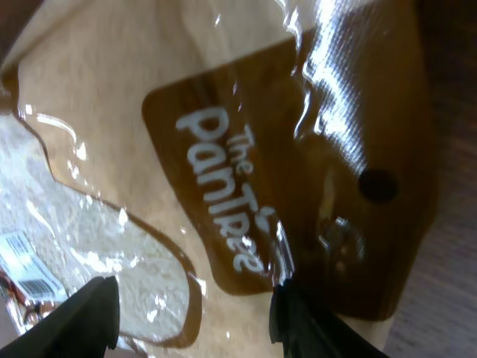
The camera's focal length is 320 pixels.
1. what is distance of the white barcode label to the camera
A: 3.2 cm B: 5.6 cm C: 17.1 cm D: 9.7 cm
C
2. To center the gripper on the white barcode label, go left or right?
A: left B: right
A
